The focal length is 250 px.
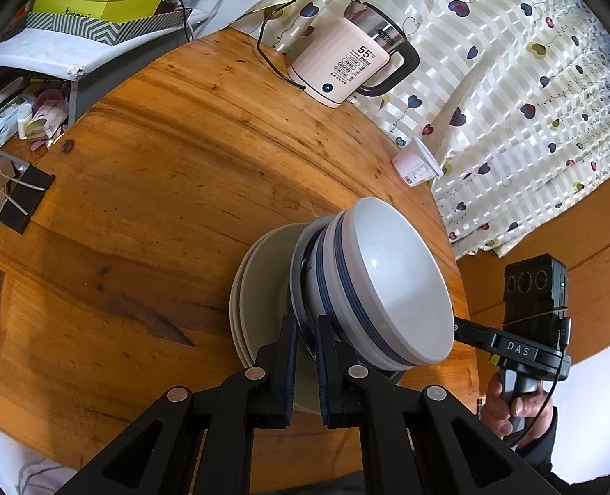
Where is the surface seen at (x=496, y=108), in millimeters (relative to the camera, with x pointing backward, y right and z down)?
(-505, 573, -426)

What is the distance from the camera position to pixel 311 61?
401 millimetres

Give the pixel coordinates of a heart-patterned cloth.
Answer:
(512, 106)

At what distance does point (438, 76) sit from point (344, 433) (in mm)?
846

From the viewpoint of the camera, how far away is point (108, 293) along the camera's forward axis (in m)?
0.117

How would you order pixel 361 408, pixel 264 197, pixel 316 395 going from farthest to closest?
pixel 264 197 > pixel 316 395 > pixel 361 408

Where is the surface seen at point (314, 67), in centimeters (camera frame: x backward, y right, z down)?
(-40.4, 1.8, -35.5)

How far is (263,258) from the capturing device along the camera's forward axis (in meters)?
0.163

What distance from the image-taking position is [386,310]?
0.101 meters

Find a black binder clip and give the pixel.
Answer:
[23,197]

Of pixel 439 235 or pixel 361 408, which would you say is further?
pixel 439 235

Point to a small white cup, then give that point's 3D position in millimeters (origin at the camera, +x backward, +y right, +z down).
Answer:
[417, 166], at (-517, 257, -188)

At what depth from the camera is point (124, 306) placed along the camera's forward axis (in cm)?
12.1

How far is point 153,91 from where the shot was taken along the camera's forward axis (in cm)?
19.9

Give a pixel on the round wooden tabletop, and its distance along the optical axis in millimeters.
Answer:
(150, 197), 161 millimeters

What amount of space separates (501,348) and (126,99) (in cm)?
39.9

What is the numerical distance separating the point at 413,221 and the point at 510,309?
30.8 cm

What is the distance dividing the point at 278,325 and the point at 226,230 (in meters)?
0.089

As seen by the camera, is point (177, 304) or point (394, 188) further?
point (394, 188)

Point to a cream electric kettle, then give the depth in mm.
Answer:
[343,69], 396 mm

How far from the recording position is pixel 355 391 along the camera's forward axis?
0.231 ft

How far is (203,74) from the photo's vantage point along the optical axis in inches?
10.37
